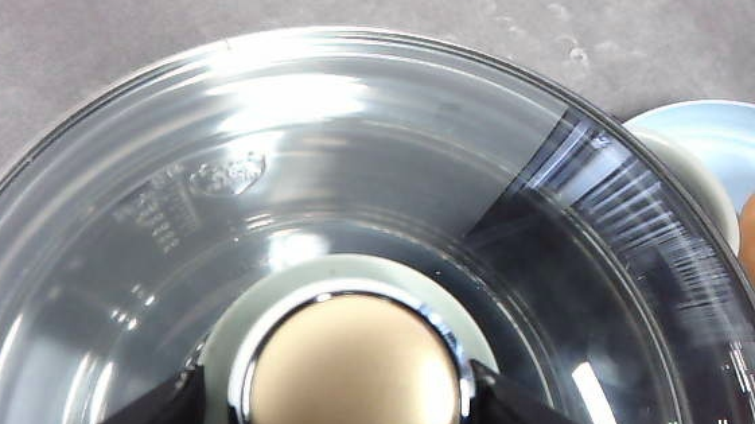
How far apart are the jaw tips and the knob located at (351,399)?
1.9 cm
